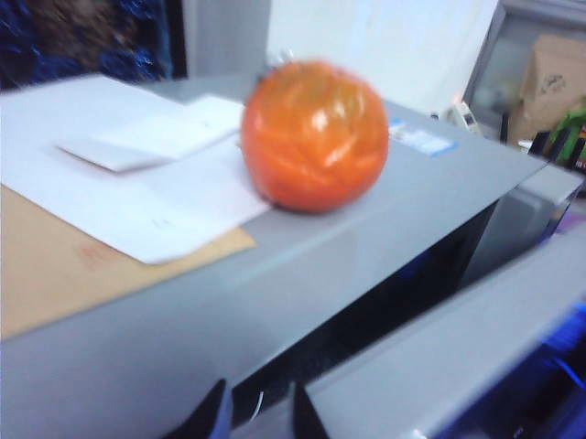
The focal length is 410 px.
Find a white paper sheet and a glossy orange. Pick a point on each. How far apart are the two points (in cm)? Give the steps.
White paper sheet: at (156, 214), depth ~ 19.7 cm
Glossy orange: at (314, 132), depth ~ 18.0 cm
Gap in the image plane ~ 8.2 cm
Depth gap = 19.7 - 18.0 = 1.7 cm
Distance = sqrt(gap in the image plane**2 + depth gap**2) = sqrt(8.2**2 + 1.7**2) = 8.4 cm
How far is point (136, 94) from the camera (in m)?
0.326
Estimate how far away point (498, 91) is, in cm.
108.8
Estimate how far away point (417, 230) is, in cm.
22.5
